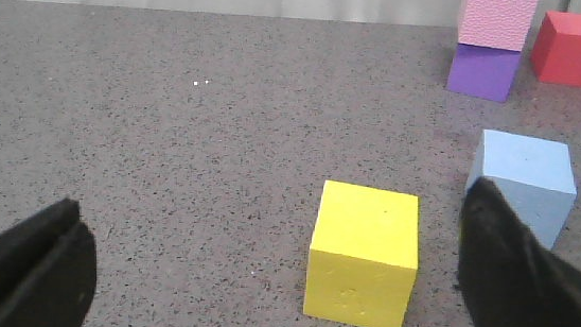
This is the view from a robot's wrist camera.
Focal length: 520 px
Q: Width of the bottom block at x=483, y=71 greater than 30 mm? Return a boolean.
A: True
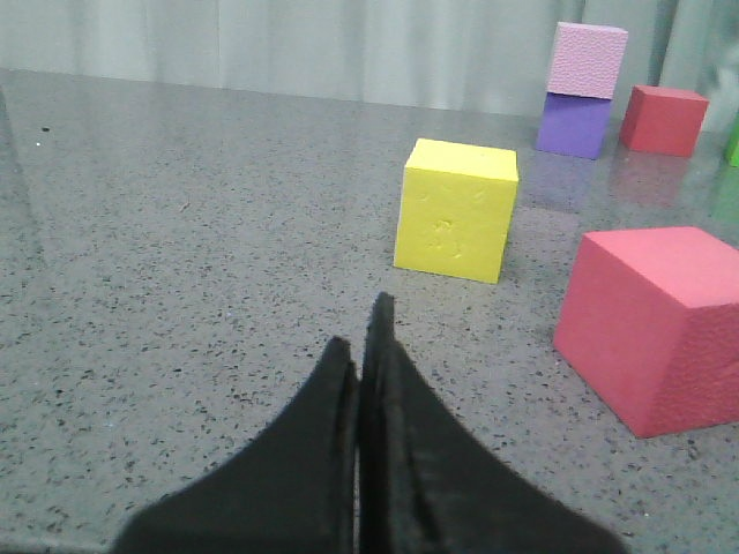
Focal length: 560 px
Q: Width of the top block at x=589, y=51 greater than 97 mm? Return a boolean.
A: False
